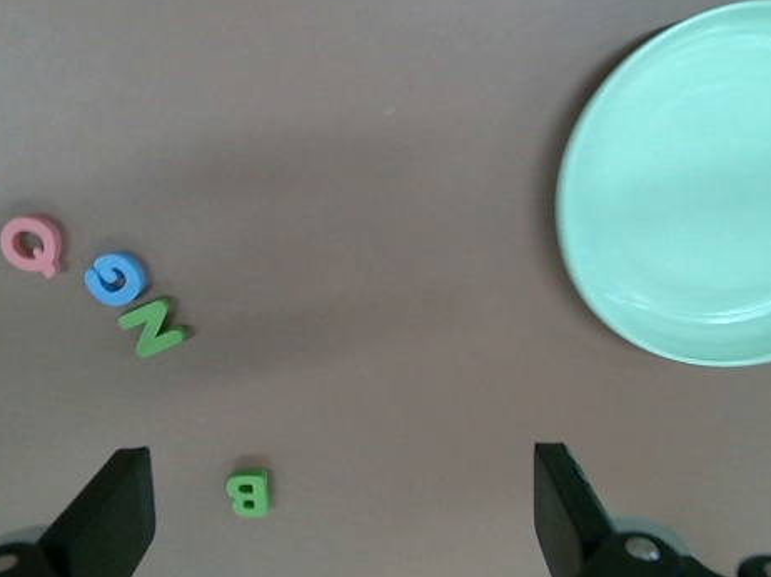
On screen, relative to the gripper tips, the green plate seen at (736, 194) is higher.
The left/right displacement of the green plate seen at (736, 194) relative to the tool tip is 20.8 centimetres to the right.
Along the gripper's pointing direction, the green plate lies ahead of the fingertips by 19.8 centimetres.
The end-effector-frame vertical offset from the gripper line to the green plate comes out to 5.2 centimetres up.
